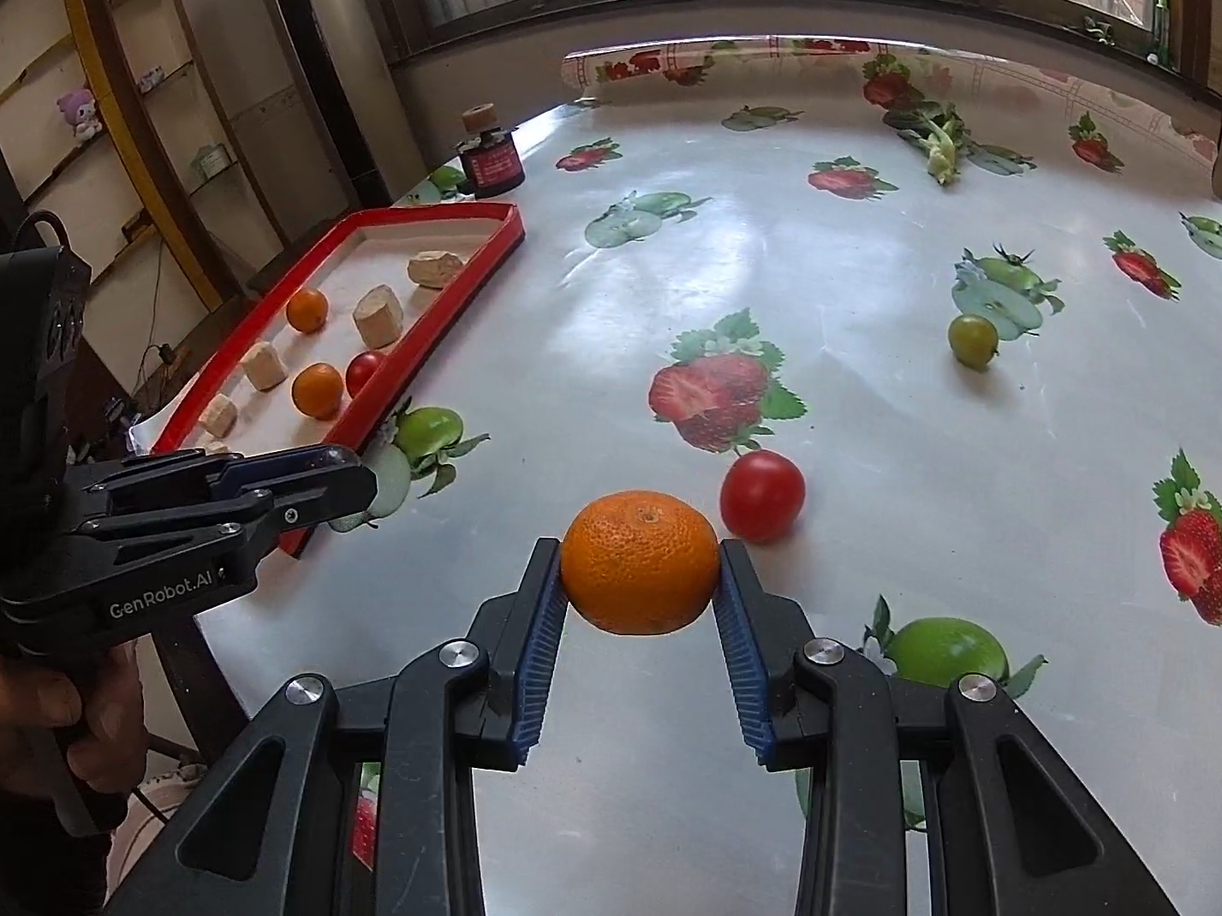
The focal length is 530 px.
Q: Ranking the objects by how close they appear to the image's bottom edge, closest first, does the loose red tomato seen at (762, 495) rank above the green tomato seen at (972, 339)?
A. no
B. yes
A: B. yes
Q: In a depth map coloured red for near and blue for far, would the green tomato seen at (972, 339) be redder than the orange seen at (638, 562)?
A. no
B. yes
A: A. no
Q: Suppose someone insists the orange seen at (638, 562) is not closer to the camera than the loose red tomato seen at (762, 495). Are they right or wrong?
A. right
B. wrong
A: B. wrong
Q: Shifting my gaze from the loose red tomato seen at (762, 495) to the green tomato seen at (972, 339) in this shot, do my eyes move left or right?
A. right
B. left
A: A. right
